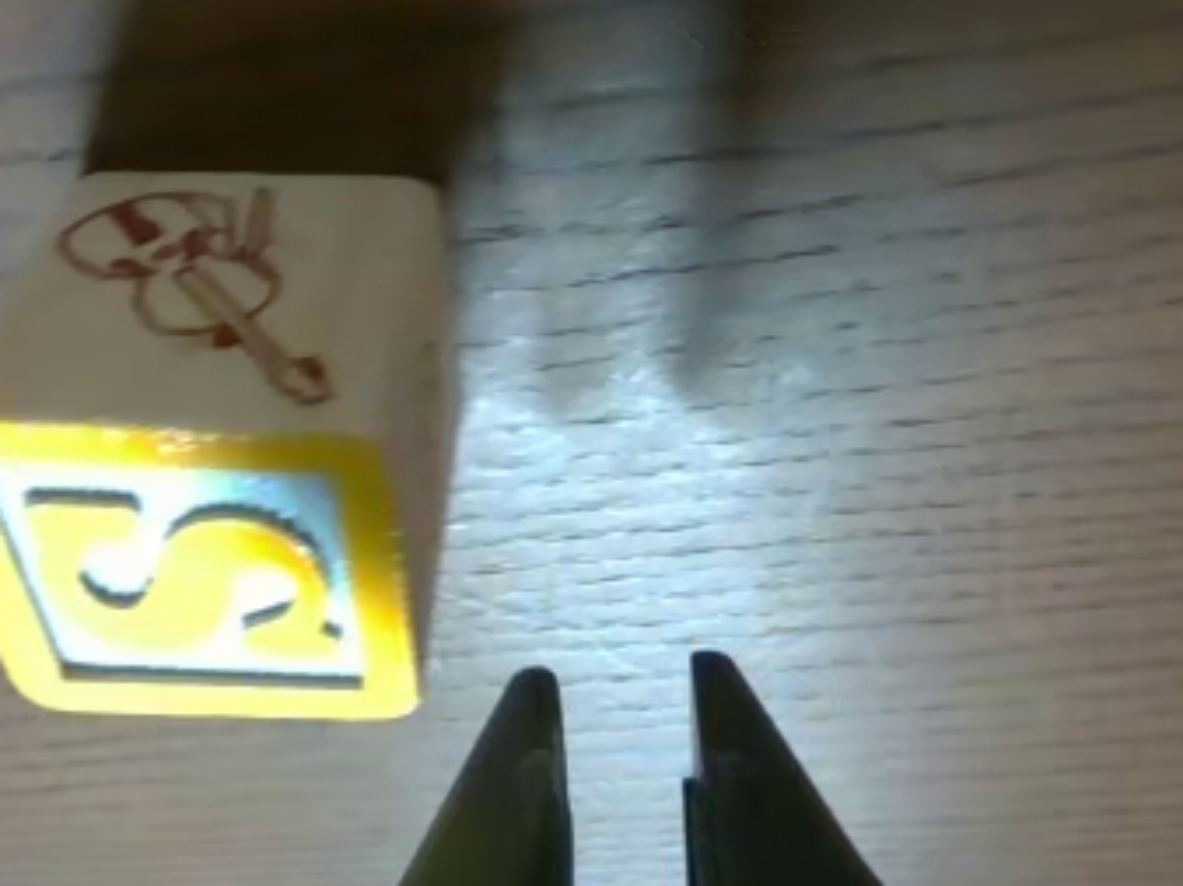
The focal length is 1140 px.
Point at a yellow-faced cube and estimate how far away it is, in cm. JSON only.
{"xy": [180, 428], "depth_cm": 6.9}
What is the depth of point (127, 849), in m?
0.156
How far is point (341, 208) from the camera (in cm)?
8.7
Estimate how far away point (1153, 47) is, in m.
0.084
